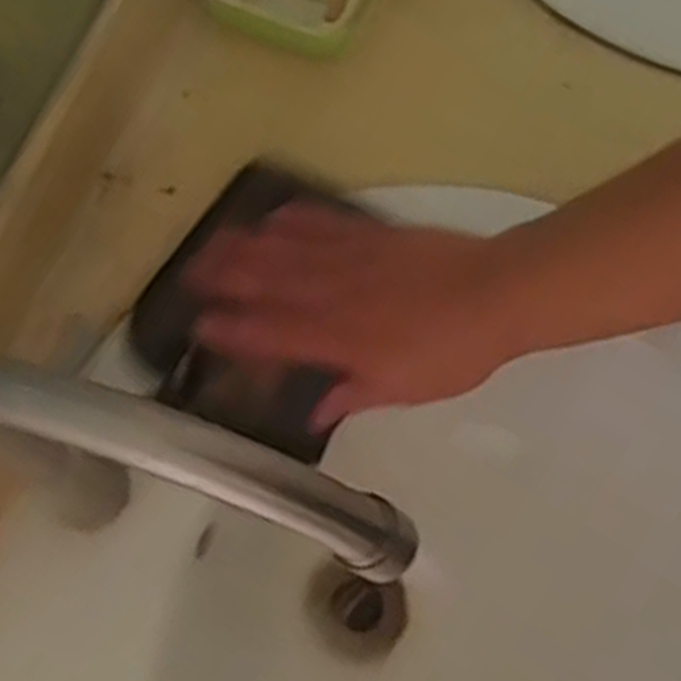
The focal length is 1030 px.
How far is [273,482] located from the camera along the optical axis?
26.8 cm

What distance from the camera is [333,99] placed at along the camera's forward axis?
2.002 feet

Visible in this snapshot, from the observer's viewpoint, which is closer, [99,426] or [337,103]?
[99,426]

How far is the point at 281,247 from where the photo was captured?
1.814ft

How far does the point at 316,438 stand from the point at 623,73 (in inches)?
11.37

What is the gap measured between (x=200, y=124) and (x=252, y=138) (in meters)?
0.032

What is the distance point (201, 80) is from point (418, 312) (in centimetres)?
20.1

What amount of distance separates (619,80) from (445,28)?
0.357 ft

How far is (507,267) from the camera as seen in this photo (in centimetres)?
49.8

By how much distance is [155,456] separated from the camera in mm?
259

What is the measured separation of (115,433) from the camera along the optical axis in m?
0.259

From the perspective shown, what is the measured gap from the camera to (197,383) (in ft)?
1.782

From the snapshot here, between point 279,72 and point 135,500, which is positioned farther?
point 279,72

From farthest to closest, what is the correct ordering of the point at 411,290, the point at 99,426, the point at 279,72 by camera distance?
1. the point at 279,72
2. the point at 411,290
3. the point at 99,426

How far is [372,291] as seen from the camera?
53.7cm

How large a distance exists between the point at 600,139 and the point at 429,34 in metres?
0.120

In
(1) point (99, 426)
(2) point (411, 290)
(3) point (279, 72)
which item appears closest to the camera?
(1) point (99, 426)

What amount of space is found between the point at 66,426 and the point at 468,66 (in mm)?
431

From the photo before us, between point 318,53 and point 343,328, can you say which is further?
point 318,53

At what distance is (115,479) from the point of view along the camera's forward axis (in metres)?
0.539

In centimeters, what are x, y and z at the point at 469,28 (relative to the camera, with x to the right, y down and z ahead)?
(7.9, -19.0, 62.5)

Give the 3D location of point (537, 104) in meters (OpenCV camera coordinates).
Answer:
(0.118, -0.142, 0.620)

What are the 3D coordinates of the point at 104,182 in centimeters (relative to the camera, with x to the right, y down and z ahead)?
(-13.8, -9.2, 59.4)
